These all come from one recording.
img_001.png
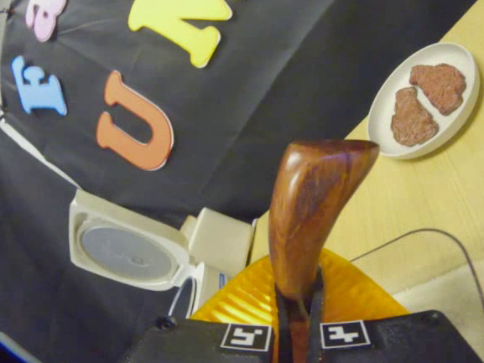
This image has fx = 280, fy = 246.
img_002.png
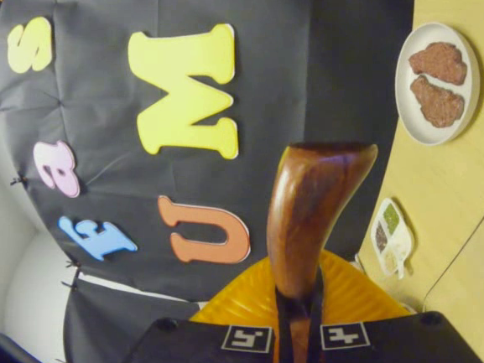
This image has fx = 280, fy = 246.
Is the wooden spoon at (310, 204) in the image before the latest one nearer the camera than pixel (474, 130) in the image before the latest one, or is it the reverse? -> wooden spoon at (310, 204) in the image before the latest one
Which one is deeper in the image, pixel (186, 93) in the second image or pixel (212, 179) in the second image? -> pixel (212, 179) in the second image
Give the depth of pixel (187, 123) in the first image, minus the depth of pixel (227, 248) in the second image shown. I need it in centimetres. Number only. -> -14.7
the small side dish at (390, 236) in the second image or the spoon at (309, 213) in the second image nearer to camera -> spoon
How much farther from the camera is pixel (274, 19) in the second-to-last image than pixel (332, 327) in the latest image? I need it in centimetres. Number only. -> 40.6
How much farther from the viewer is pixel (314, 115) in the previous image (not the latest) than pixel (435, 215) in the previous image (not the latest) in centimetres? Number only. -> 37.0
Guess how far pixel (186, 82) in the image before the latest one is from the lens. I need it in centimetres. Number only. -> 65.1
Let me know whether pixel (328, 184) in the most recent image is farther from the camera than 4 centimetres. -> Yes
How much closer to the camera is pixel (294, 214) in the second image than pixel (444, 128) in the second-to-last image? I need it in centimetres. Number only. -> 18.0
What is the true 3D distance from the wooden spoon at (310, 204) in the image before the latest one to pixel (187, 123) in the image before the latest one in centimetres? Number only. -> 68.6
